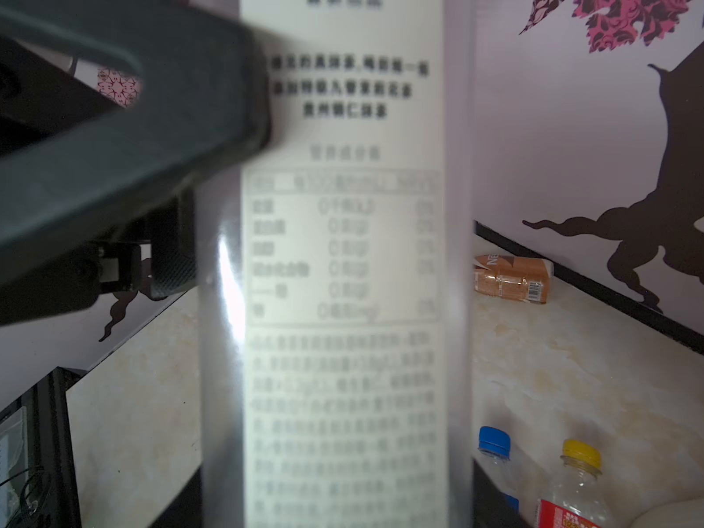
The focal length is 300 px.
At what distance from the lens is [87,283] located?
0.095 metres

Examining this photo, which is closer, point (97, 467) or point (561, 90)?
point (561, 90)

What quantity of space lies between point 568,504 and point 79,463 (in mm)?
638

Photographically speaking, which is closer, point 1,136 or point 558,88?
point 1,136

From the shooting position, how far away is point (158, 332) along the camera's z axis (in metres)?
0.550

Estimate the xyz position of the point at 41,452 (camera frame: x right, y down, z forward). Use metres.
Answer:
(-0.496, 0.282, 0.460)

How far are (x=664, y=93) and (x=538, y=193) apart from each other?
0.548ft

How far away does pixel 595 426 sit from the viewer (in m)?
0.355

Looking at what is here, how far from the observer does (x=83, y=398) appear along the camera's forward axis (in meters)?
0.506

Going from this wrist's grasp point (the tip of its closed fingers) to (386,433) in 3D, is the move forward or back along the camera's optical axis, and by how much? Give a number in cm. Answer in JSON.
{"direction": "back", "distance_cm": 4.4}

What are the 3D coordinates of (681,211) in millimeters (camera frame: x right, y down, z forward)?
(367, -55, 347)

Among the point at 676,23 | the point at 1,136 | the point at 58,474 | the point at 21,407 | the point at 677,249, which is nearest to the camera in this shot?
the point at 1,136

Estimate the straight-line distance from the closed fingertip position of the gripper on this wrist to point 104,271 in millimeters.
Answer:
101

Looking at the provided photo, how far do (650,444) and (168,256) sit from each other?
0.483 meters

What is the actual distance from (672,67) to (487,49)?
175 millimetres

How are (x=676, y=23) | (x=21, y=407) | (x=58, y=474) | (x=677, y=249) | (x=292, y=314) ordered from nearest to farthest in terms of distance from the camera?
(x=292, y=314)
(x=676, y=23)
(x=677, y=249)
(x=58, y=474)
(x=21, y=407)

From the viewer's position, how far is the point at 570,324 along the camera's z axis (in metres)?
0.417

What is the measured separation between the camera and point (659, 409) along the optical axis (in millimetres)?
352

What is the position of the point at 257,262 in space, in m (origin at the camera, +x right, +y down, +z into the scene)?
(-0.016, 0.000, 0.049)

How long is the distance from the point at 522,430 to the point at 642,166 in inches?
12.27

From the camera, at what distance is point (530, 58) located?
0.346 metres

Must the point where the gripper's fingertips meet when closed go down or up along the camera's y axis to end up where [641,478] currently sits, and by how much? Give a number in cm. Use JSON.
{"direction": "down", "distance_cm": 15.7}

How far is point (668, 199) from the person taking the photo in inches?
13.67

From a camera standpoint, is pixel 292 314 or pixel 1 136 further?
pixel 1 136

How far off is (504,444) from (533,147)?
0.349m

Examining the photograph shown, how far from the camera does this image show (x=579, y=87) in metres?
0.334

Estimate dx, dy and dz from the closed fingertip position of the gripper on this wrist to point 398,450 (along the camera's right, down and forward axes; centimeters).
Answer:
(1.4, -1.6, -4.3)
